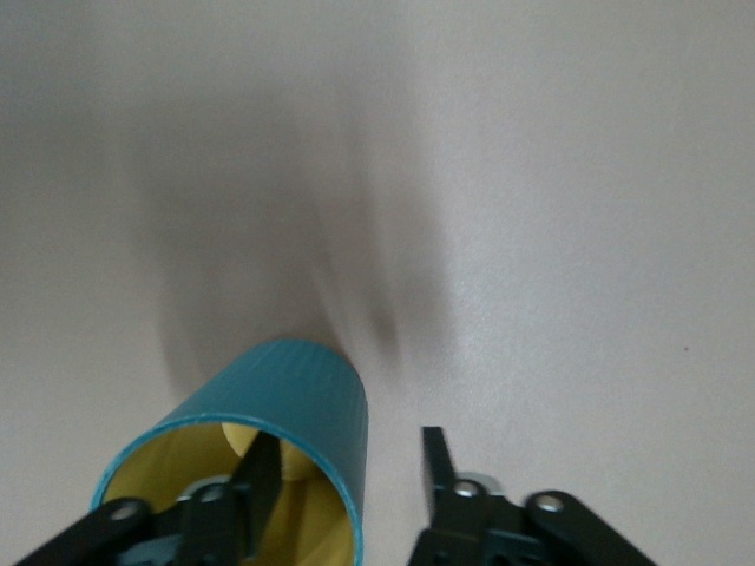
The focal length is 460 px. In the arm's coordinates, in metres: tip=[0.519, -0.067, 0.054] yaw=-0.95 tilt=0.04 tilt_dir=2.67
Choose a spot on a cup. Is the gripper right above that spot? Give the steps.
Cup: at (301, 395)
Where the gripper would land: (350, 450)
Error right in the picture ~ -0.015 m
Error up in the picture ~ 0.024 m
Picture right, in the arm's axes = (cos(yaw), sin(yaw)) = (cos(-0.95), sin(-0.95)) = (0.582, -0.813)
Picture up, in the arm's axes = (-sin(yaw), cos(yaw)) = (0.813, 0.582)
Move = error right * picture right + error up * picture up = -0.015 * (0.582, -0.813) + 0.024 * (0.813, 0.582) = (0.011, 0.026) m
New position = tip + move = (0.519, -0.067) + (0.011, 0.026) = (0.530, -0.041) m
Length of the move = sqrt(0.011**2 + 0.026**2) = 0.028 m
Lined up (within 0.02 m)? 0.028 >= 0.02, so no
